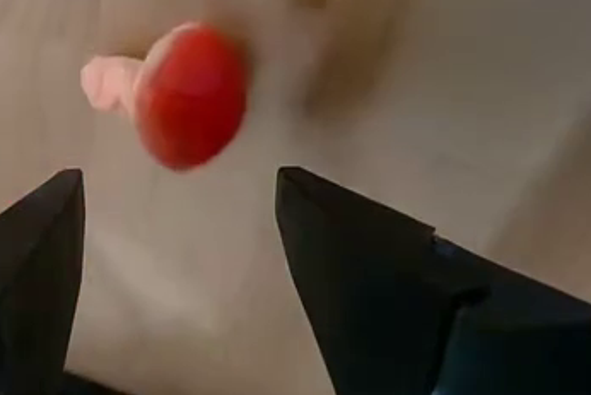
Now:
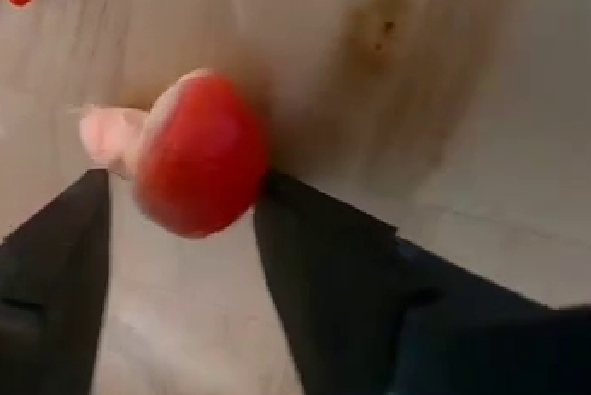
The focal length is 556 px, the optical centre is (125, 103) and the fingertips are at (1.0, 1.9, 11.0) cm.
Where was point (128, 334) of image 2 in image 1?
[102, 259]
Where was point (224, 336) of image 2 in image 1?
[192, 264]
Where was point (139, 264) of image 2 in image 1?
[116, 191]
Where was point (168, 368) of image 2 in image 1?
[138, 292]
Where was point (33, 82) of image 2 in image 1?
[18, 19]
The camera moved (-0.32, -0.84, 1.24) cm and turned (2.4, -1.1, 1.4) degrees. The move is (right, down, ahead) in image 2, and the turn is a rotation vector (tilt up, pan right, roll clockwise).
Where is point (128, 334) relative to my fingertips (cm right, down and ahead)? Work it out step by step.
Match in image 1: (102, 259)
Lens distortion: small
Corrected for the turn = (102, 259) rotated by (-2.4, 1.1, -1.4) degrees = (117, 285)
Parallax in y = 285 - 334 = -49 px
Pixels from centre = 285 - 103 = 182 px
Depth = (focal length · move down - pixels from centre · move ahead) / parallax = (556 · (-0.84) - 182 · 1.24) / (-49) = (-467.04 - 225.68) / (-49) = -692.72 / (-49) = 14.1 cm
Right of the camera = (x - centre x) · depth / focal length = (128 - 125) · 14.1 / 556 = 0.1 cm
Down from the camera = (y - centre y) · depth / focal length = (334 - 103) · 14.1 / 556 = 5.9 cm
Offset = (right, down, depth) - fingertips = (0.1, 5.9, 14.1) - (1.0, 1.9, 11.0) = (-0.9, 4.0, 3.1) cm
Is that point where the fingertips would close? no
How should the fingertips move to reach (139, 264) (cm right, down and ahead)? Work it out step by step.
Match in image 1: (116, 191)
Lens distortion: small
Corrected for the turn = (116, 191) rotated by (-2.4, 1.1, -1.4) degrees = (129, 215)
Parallax in y = 215 - 264 = -49 px
Pixels from centre = 215 - 103 = 112 px
Depth = (focal length · move down - pixels from centre · move ahead) / parallax = (556 · (-0.84) - 112 · 1.24) / (-49) = (-467.04 - 138.88) / (-49) = -605.92 / (-49) = 12.4 cm
Right of the camera = (x - centre x) · depth / focal length = (139 - 125) · 12.4 / 556 = 0.3 cm
Down from the camera = (y - centre y) · depth / focal length = (264 - 103) · 12.4 / 556 = 3.6 cm
Offset = (right, down, depth) - fingertips = (0.3, 3.6, 12.4) - (1.0, 1.9, 11.0) = (-0.7, 1.7, 1.4) cm
Is that point where the fingertips would close? no
